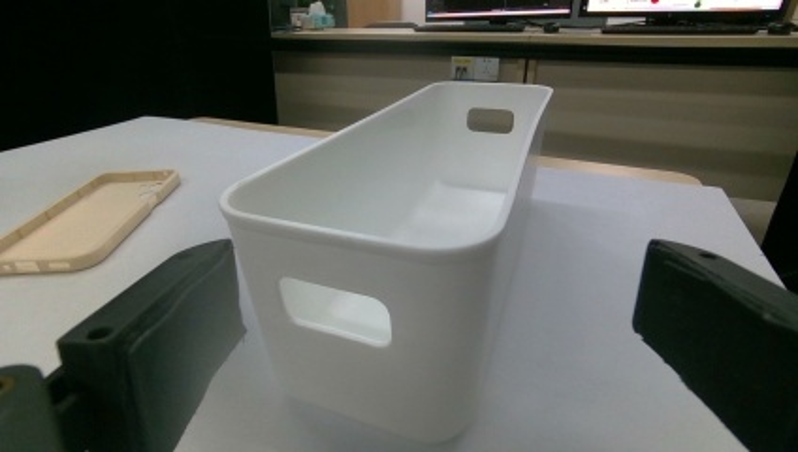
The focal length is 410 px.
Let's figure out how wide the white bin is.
3.7 in
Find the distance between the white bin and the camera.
10.3 in
